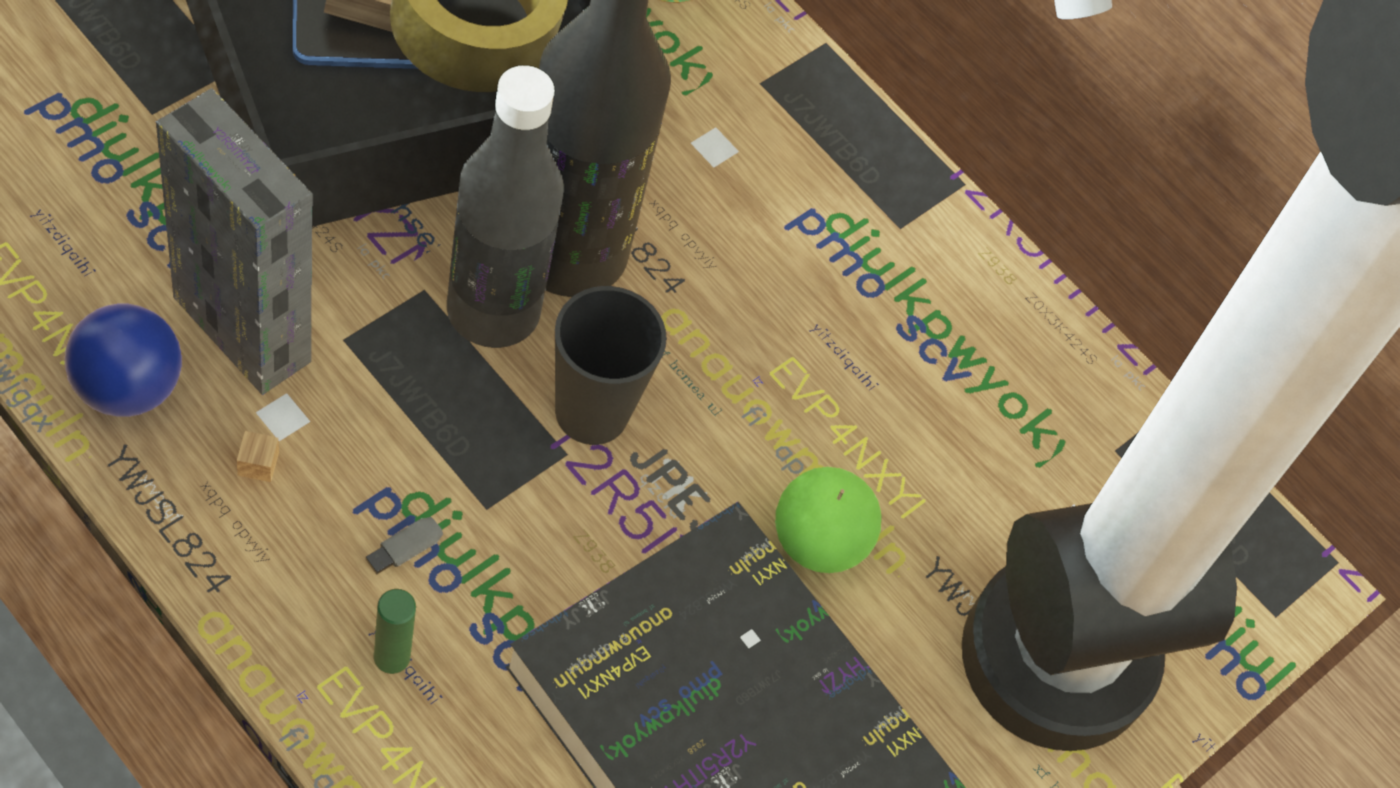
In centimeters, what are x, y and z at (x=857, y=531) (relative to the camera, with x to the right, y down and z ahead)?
(9.3, 8.1, 128.5)

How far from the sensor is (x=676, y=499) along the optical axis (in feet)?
4.381

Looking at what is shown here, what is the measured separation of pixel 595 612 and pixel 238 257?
11.19 inches

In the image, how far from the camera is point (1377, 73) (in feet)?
2.692

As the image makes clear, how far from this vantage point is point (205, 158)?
1178 millimetres

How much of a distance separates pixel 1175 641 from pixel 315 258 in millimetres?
579

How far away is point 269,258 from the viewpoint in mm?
1198

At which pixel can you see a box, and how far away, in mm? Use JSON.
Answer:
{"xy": [237, 239], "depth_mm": 1195}

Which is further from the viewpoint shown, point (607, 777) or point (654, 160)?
point (654, 160)

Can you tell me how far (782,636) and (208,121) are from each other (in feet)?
1.426

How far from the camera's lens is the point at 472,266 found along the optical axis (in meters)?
1.293

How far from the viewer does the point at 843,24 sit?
2.012 meters

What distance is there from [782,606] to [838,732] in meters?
0.082

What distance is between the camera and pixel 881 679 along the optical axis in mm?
1299

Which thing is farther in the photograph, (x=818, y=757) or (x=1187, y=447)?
(x=818, y=757)

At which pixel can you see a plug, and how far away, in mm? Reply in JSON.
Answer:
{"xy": [405, 545], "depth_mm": 1282}

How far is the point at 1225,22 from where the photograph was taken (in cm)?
162.6

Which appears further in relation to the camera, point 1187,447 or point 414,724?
point 414,724

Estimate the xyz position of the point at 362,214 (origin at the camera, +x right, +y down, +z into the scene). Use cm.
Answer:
(-21.6, -11.5, 139.7)
